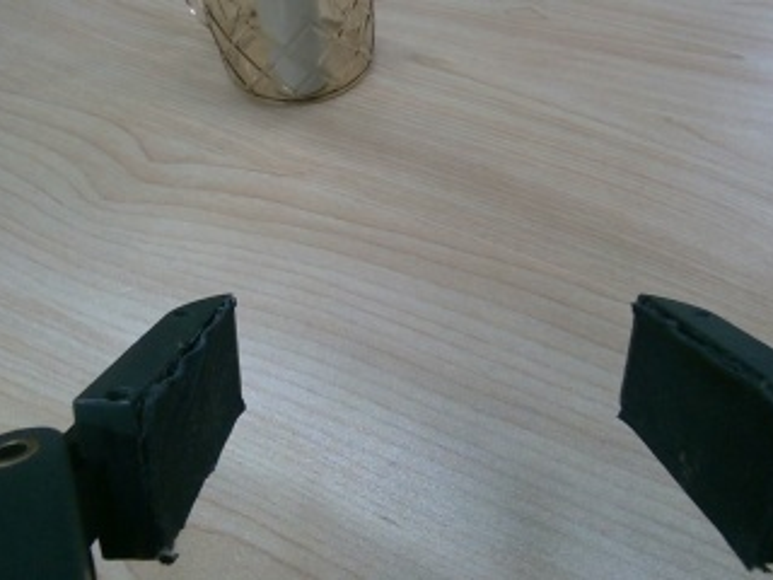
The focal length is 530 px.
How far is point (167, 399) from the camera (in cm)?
6.9
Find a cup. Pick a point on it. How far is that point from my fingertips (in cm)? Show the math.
Where the fingertips would meet: pixel (426, 330), depth ≈ 11.2 cm
Cup: pixel (295, 42), depth ≈ 21.3 cm
Forward = object depth − fingertip depth = 21.3 − 11.2 = 10.1 cm
Right of the fingertips ≈ -4.5 cm
Down from the fingertips ≈ -11.0 cm
Straight-line distance = √(forward² + right² + down²) = √(10.1² + (-4.5)² + (-11.0)²) = 15.6 cm
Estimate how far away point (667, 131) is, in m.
0.216
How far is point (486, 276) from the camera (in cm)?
18.1
